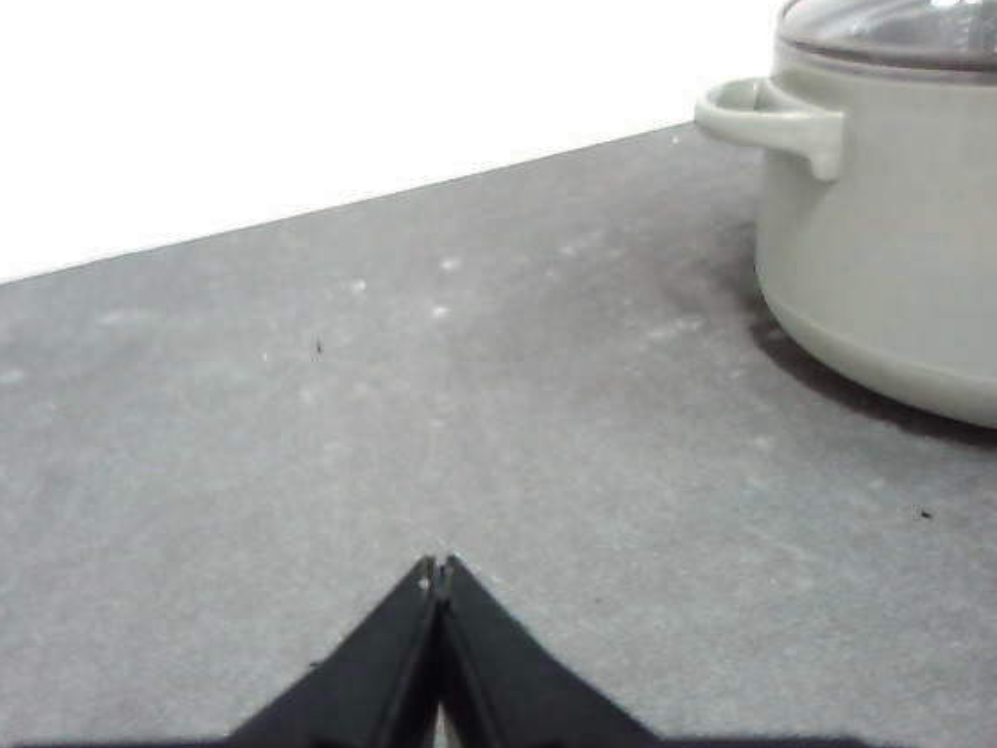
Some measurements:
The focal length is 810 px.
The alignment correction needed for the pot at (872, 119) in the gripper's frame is 0.15 m right and 0.07 m up.
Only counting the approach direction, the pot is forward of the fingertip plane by 0.18 m.
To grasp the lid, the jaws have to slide right.
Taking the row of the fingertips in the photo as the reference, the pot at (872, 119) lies above it.
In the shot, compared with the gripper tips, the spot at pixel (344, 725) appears lower.
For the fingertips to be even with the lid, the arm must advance 0.30 m.
